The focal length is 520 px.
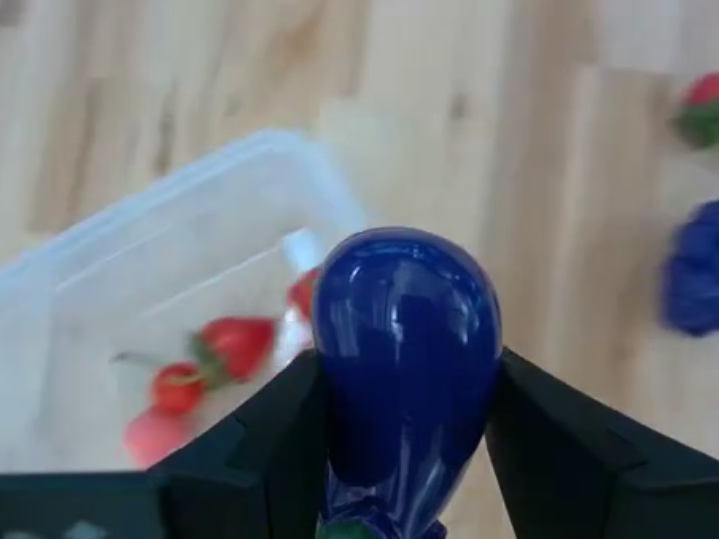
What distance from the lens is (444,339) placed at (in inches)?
3.42

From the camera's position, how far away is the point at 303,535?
74 millimetres

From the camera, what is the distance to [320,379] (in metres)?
0.091

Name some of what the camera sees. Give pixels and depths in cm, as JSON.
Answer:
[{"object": "tupperware", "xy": [128, 309], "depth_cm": 28.0}, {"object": "eggplant", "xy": [408, 348], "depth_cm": 8.7}]

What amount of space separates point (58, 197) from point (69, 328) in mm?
74

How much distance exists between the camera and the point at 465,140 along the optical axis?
0.883 ft

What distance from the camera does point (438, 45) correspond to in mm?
274

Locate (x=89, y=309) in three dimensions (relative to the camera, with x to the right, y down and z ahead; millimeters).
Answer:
(-149, 22, 282)

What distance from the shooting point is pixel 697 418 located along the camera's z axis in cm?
24.8

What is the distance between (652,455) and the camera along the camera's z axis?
0.061 metres

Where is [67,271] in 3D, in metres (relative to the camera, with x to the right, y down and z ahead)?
(-0.163, 0.001, 0.284)

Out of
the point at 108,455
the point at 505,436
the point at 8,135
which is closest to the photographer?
the point at 505,436

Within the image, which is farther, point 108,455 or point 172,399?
point 108,455

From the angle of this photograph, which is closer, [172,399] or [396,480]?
[396,480]

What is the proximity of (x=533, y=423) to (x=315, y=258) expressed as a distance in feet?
0.662

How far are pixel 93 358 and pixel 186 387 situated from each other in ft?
0.228

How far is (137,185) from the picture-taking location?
0.285 m

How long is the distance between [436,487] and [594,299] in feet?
0.636
